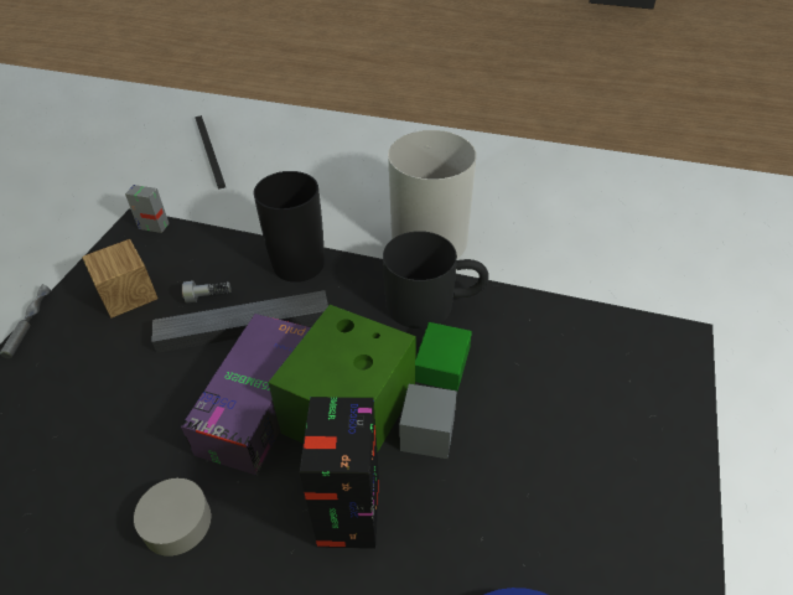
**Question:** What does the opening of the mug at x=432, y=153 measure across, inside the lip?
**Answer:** 8.9 cm

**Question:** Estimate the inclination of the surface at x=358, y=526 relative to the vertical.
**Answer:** 0°

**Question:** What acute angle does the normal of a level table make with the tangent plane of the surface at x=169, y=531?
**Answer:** 90°

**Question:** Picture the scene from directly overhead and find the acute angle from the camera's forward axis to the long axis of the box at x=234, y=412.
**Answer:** 19°

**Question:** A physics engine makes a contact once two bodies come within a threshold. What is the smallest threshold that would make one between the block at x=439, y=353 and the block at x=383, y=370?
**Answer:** 0.7 cm

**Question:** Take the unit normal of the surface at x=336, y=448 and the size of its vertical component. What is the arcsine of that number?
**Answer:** 90°

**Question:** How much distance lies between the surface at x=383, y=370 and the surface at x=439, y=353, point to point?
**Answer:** 8.9 cm

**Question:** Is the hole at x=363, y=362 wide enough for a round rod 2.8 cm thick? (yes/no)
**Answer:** No

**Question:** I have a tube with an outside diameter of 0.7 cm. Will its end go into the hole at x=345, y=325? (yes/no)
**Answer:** Yes

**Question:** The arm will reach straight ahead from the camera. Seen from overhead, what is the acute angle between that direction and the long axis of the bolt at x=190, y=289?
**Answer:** 82°

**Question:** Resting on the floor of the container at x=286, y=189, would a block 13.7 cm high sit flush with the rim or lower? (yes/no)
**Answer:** No

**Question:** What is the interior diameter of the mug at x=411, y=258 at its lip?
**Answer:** 7.0 cm

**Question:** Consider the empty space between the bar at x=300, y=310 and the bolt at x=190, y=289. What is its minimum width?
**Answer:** 2.6 cm

